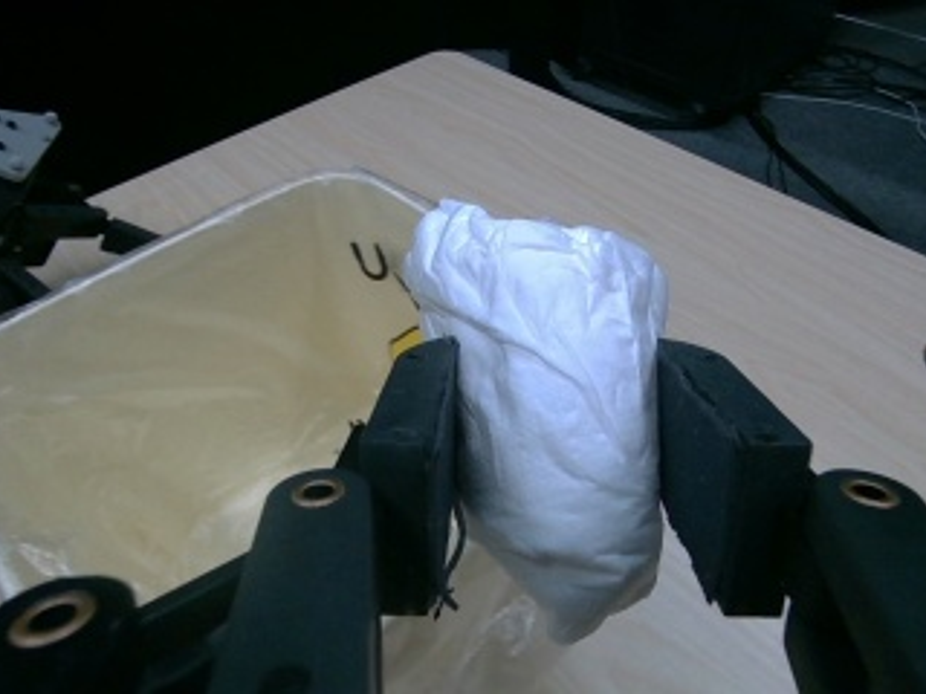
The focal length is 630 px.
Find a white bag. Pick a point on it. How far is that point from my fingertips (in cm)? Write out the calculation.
Where the fingertips would meet: at (548, 395), depth ≈ 11.2 cm
White bag: at (545, 397), depth ≈ 9.2 cm
Ahead = object depth - fingertip depth = 9.2 - 11.2 = -2.0 cm
Right of the fingertips ≈ -0.2 cm
Down from the fingertips ≈ -0.1 cm
Distance = sqrt(ahead^2 + right^2 + down^2) = sqrt((-2.0)^2 + (-0.2)^2 + (-0.1)^2) = 2.0 cm
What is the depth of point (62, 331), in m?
0.21
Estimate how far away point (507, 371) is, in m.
0.09
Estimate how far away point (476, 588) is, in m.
0.17
